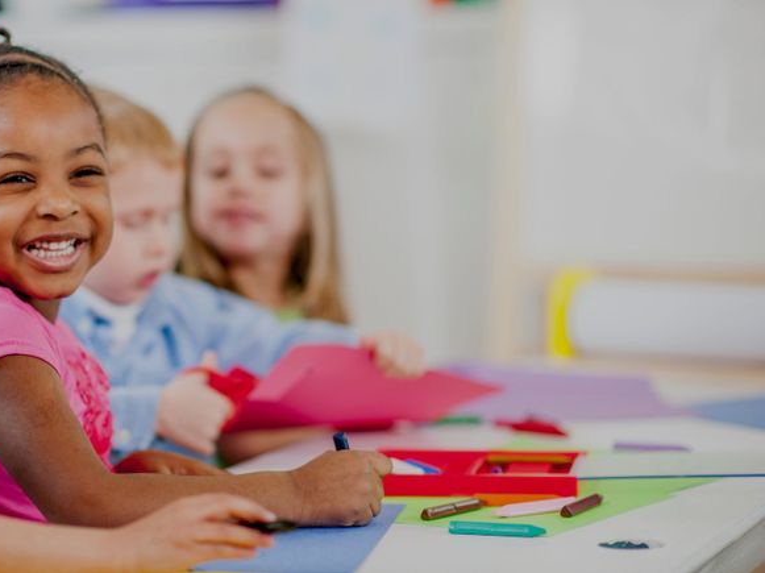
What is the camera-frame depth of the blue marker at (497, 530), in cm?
239.9
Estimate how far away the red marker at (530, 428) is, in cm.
307.4
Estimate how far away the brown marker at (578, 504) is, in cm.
249.3
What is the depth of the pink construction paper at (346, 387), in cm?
307.6
